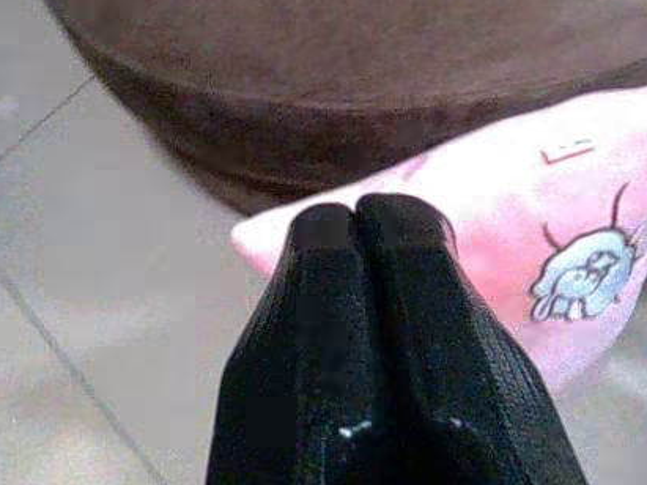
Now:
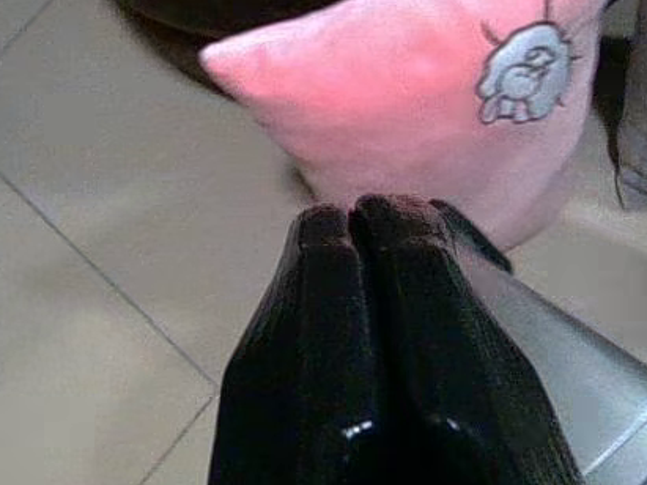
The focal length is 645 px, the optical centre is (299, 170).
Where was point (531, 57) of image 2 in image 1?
[592, 260]
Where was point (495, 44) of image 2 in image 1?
[554, 248]
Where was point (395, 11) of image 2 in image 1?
[449, 207]
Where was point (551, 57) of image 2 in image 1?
[613, 260]
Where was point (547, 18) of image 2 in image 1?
[613, 224]
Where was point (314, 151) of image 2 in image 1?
hidden
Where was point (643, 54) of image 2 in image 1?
out of view
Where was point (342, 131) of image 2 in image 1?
hidden
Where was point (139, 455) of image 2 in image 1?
out of view
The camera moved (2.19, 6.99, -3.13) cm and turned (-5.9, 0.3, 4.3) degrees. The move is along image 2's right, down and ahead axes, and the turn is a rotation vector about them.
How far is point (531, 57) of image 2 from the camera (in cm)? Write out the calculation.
Match in image 1: (592, 260)
Lens distortion: small
With the camera's turn undone = (592, 260) rotated by (5.9, -0.3, -4.3) degrees = (589, 171)
Parallax in y = 171 - 57 = 114 px
Pixels from centre = 171 - 170 = 1 px
Depth = (focal length * move down - pixels from centre * move ahead) / parallax = (645 * 6.99 - 1 * (-3.13)) / 114 = (4508.55 - (-3.13)) / 114 = 4511.68 / 114 = 39.6 cm
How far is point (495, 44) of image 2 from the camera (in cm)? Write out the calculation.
Match in image 1: (554, 248)
Lens distortion: small
With the camera's turn undone = (554, 248) rotated by (5.9, -0.3, -4.3) degrees = (551, 162)
Parallax in y = 162 - 44 = 118 px
Pixels from centre = 162 - 170 = -8 px
Depth = (focal length * move down - pixels from centre * move ahead) / parallax = (645 * 6.99 - (-8) * (-3.13)) / 118 = (4508.55 - 25.04) / 118 = 4483.51 / 118 = 38.0 cm
